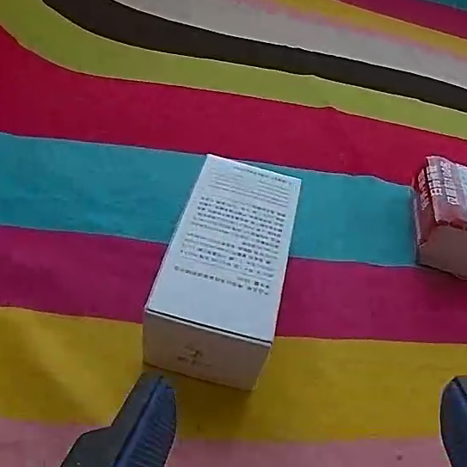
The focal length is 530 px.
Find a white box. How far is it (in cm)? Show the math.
Location: (221, 275)
Edges: (162, 258), (283, 285)
Span in pixels = sqrt((283 - 162)^2 + (285 - 258)^2) = 124 px
Physical span: about 4.1 cm
Distance from the camera = focal length * physical span / span in pixels = 530 * 4.1 / 124 = 17.5 cm
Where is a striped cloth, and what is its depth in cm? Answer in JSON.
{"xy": [401, 380], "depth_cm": 20.7}
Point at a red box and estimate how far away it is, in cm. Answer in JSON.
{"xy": [454, 219], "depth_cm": 23.8}
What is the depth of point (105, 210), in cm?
22.4
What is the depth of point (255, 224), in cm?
19.3
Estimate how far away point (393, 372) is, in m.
0.209
